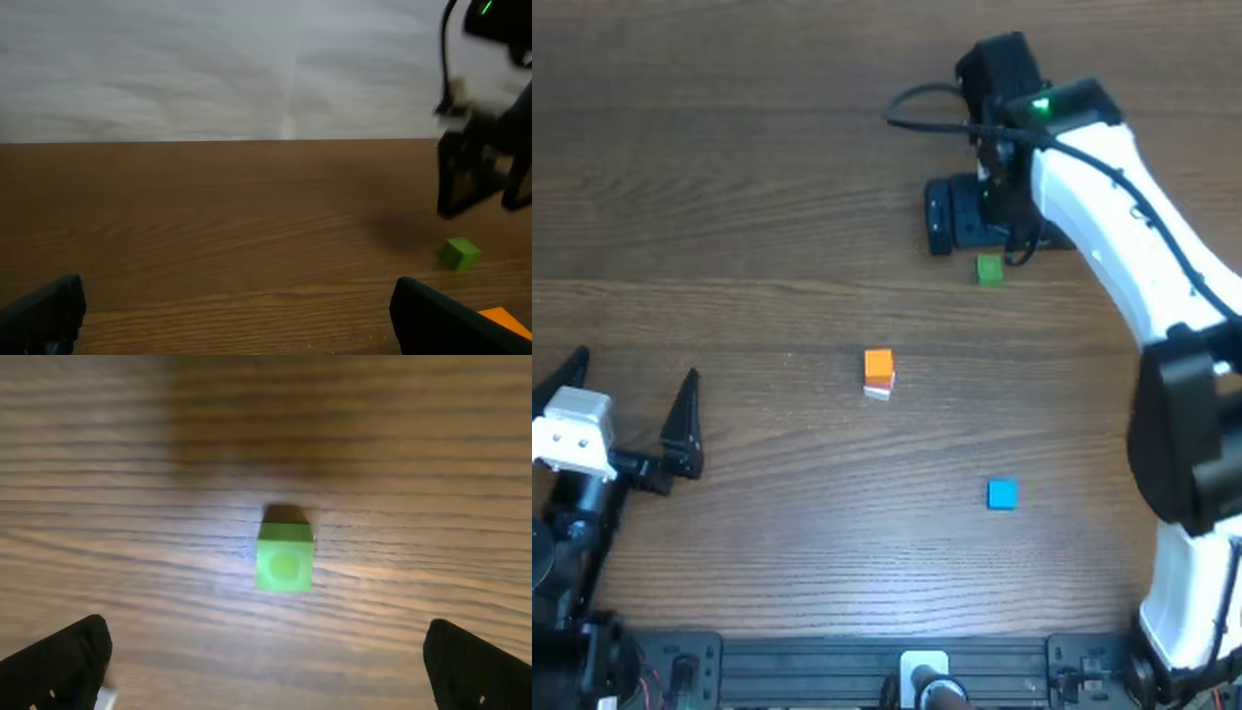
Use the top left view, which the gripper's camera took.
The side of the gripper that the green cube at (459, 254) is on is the right.
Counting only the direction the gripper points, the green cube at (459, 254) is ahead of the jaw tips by 9in.
